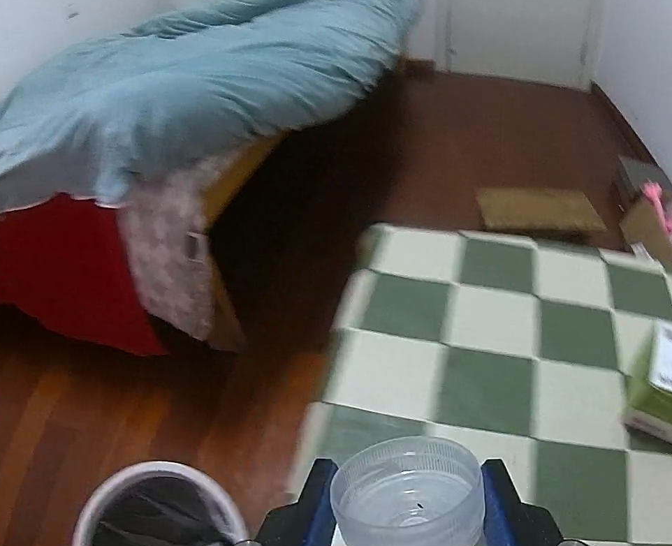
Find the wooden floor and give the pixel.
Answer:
(19, 416)

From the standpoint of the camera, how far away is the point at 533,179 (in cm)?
133.6

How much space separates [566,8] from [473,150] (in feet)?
4.272

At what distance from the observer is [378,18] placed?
142.8 centimetres

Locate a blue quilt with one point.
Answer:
(179, 95)

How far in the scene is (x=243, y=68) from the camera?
0.667 metres

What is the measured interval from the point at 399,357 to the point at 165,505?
414 millimetres

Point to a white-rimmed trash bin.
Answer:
[151,535]

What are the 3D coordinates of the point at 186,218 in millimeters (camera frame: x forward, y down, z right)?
(626, -89, -227)

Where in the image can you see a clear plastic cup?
(408,517)

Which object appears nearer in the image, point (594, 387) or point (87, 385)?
point (594, 387)

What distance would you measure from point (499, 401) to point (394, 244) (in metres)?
0.205

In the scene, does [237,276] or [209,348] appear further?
[237,276]

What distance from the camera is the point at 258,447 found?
75.1 centimetres

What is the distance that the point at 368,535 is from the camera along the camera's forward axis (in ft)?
0.335

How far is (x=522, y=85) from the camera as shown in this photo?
2.140 m

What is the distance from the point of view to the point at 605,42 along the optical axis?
177.6 centimetres

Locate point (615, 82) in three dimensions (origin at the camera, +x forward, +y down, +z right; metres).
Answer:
(1.675, -1.050, 1.313)

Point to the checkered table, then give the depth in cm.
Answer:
(509, 367), 31.9 cm

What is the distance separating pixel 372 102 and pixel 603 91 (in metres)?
1.251

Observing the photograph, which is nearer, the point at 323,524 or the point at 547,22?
the point at 323,524

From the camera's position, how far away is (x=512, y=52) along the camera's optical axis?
209.2 cm
